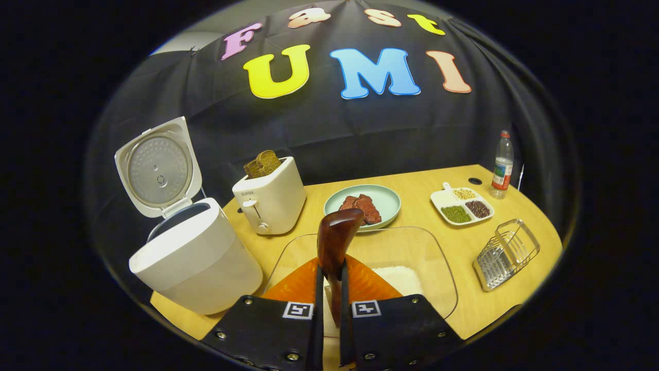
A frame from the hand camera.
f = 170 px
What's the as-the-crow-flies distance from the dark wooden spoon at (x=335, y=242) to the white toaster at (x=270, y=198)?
30.1 cm
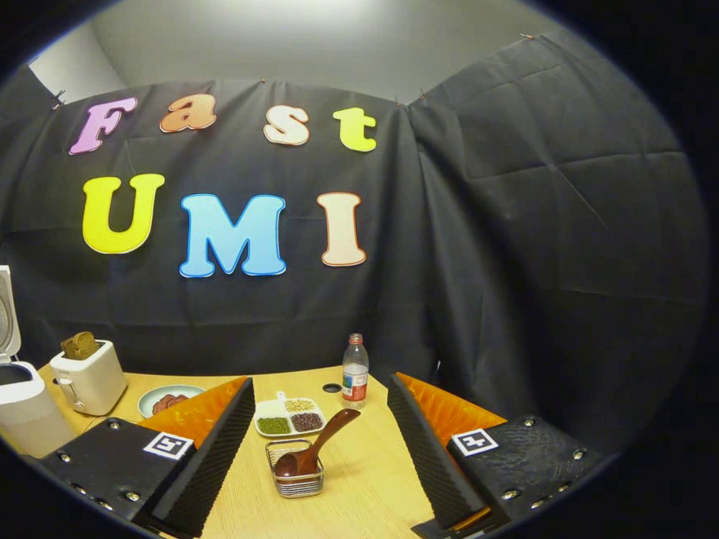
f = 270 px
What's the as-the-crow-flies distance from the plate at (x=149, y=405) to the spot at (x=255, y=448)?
31.4 cm
